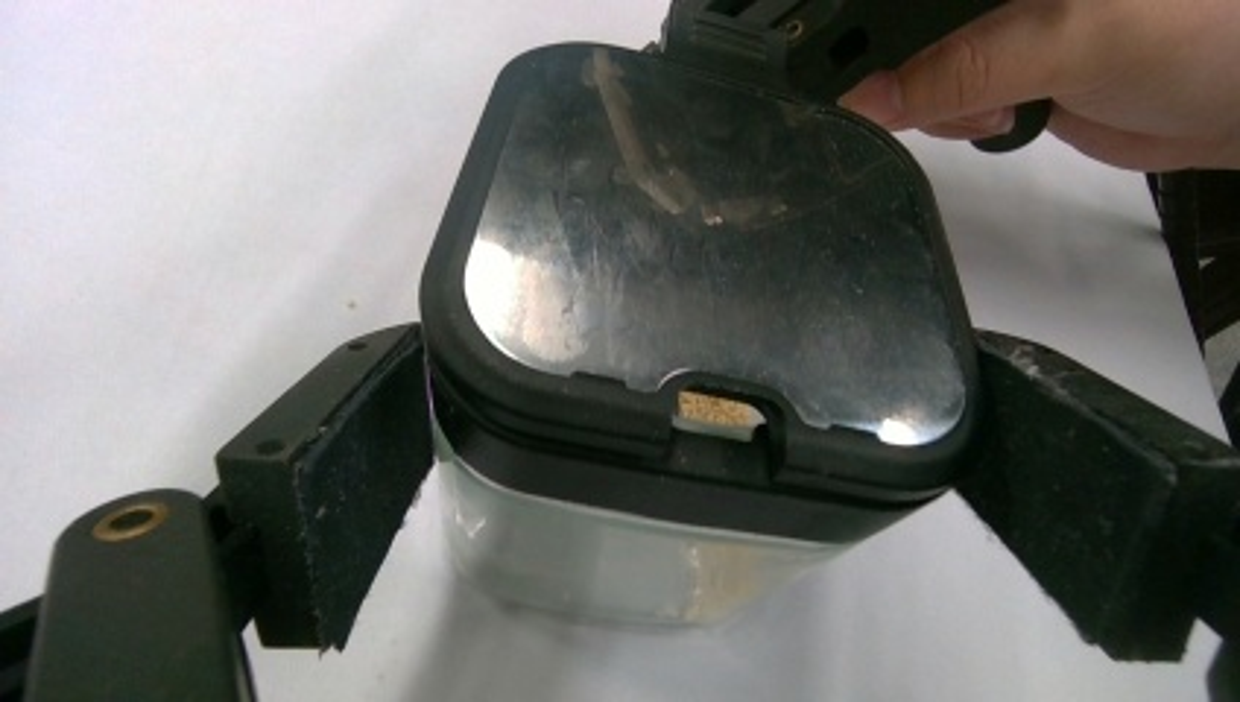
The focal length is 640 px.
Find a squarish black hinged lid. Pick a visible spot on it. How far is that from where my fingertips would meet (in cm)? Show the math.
Where the fingertips would meet: at (676, 362), depth: about 11.2 cm
Squarish black hinged lid: at (691, 250), depth: about 8.2 cm
Forward = object depth - fingertip depth = 8.2 - 11.2 = -3.0 cm
Right of the fingertips: about -0.1 cm
Down from the fingertips: about -1.5 cm
Total distance = sqrt(forward^2 + right^2 + down^2) = sqrt((-3.0)^2 + (-0.1)^2 + (-1.5)^2) = 3.4 cm
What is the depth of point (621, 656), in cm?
13.8
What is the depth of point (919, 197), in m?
0.096
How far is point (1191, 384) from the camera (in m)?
0.221
